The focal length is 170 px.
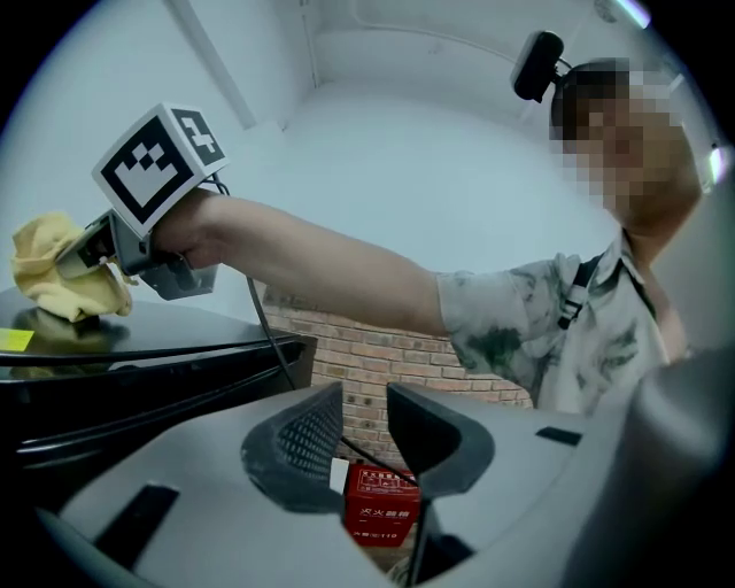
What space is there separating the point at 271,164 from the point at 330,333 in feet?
3.15

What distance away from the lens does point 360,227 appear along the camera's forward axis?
2.267ft

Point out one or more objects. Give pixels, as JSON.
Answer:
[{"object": "fridge", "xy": [116, 357]}, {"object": "cloth", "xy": [52, 277]}]

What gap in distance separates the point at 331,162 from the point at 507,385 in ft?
4.90

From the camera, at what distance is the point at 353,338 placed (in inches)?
31.01

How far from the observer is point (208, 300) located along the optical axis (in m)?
0.57

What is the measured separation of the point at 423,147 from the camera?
763 mm

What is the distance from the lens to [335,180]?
0.73 m

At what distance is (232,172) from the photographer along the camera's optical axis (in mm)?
585

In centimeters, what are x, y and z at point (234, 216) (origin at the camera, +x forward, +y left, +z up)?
(11.5, 10.8, 6.4)

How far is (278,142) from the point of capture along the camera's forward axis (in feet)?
2.44

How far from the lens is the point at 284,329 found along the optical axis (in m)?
0.80

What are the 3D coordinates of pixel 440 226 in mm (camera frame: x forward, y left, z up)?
(693, -319, 294)

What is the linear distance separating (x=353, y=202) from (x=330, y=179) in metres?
0.18

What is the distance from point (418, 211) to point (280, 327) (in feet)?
2.77
